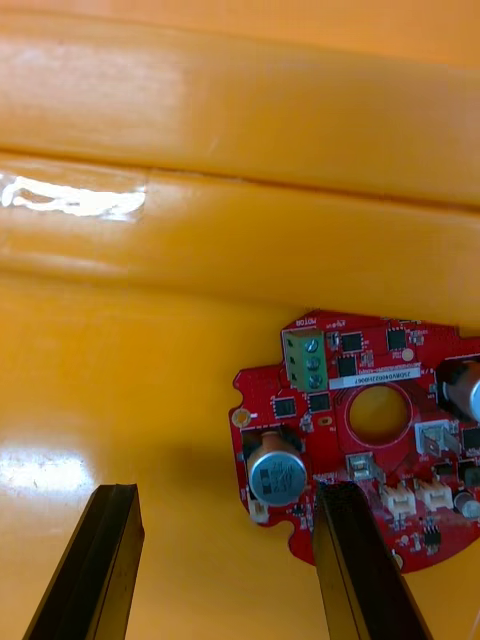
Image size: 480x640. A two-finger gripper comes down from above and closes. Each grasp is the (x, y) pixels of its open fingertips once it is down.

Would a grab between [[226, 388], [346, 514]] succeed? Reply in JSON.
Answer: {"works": true}

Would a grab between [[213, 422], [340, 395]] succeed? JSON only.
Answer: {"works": false, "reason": "slips"}

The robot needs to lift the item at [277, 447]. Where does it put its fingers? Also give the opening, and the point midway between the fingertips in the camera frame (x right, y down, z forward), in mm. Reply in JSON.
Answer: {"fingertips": [[246, 403], [317, 505]], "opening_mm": 38, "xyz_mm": [16, 43, 117]}

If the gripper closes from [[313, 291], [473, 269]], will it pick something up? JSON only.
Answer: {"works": false, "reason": "misses"}

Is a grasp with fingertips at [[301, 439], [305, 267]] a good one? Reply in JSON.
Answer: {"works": false, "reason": "blocked"}

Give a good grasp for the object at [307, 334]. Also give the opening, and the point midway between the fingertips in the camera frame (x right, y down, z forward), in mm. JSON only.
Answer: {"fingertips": [[247, 359], [358, 351]], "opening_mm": 33, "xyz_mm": [22, 14, 117]}

